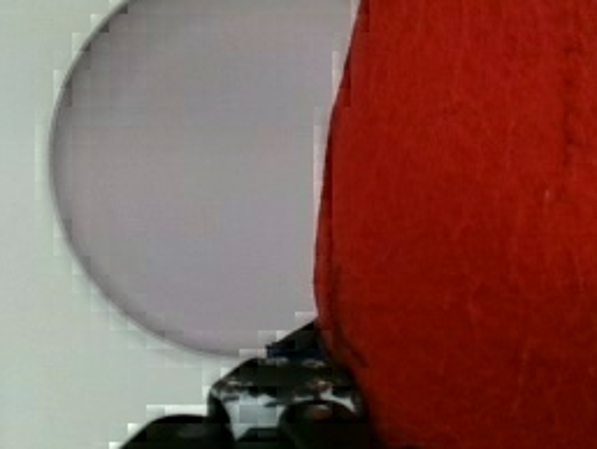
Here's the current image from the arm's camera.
[INFO] the spot at pixel (145, 152) distance from viewpoint: 45 cm.
[INFO] d(the spot at pixel (117, 433), the spot at pixel (145, 152)): 18 cm.
[INFO] d(the spot at pixel (133, 61), the spot at pixel (101, 284)): 14 cm.
[INFO] the spot at pixel (117, 433) depth (from camera): 46 cm.
[INFO] 3D dist the spot at pixel (252, 433) to the spot at pixel (212, 40): 36 cm.
[INFO] measured depth of the spot at pixel (133, 61): 44 cm.
[INFO] nearest pick (the spot at pixel (252, 433), the spot at pixel (101, 284)): The spot at pixel (252, 433).
